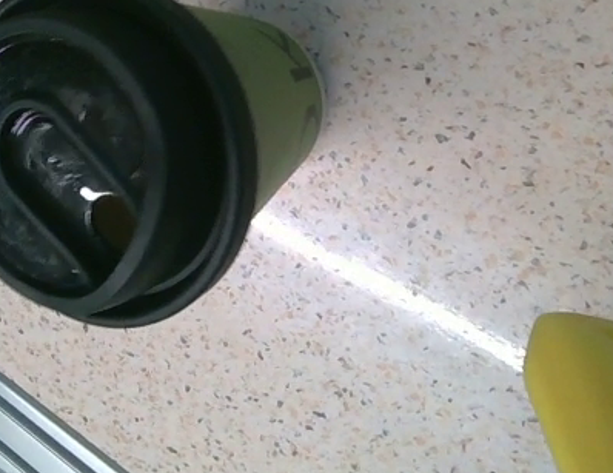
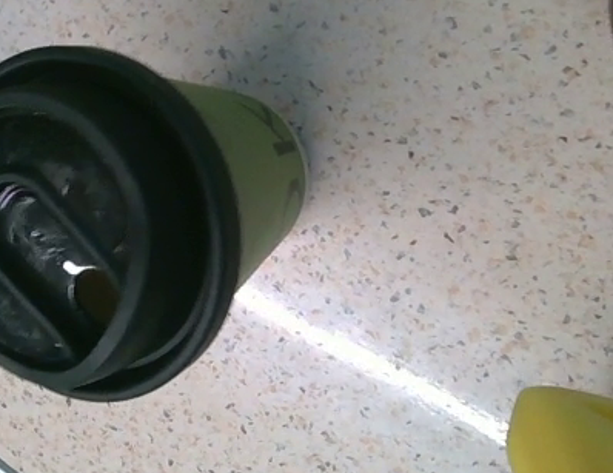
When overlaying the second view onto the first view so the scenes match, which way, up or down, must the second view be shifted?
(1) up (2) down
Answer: (1)
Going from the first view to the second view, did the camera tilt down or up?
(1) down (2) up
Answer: (2)
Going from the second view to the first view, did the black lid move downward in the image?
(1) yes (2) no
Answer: (2)
